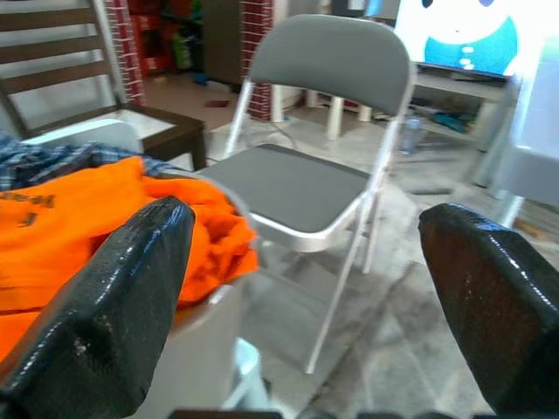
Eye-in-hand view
Depth reading at the folding chair at (306, 184)?
A. 18.7 inches
B. 59.7 inches
C. 33.4 inches
-> C
Depth reading at the point at (389, 376)?
A. 23.2 inches
B. 35.0 inches
-> B
Depth reading at the orange T-shirt at (79, 236)?
A. 5.0 inches
B. 10.5 inches
C. 45.9 inches
D. 22.0 inches
-> B
